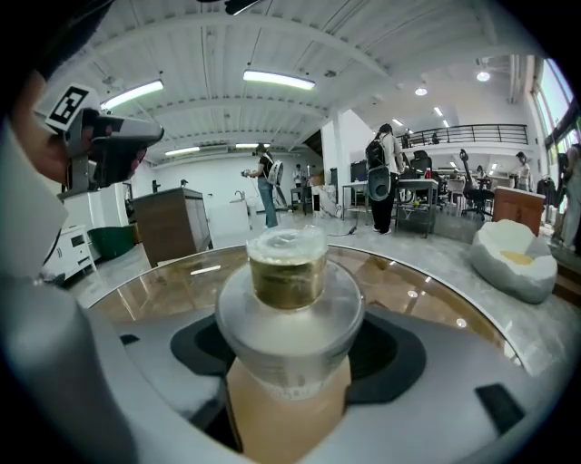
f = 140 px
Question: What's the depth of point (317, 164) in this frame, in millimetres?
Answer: 5645 mm

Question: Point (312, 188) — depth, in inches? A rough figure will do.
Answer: 141 in

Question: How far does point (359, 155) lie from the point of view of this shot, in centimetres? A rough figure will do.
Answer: 386 cm

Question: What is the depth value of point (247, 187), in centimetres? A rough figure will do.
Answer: 523 cm

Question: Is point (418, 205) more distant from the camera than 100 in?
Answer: No

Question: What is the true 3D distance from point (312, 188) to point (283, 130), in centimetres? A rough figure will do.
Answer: 251 cm

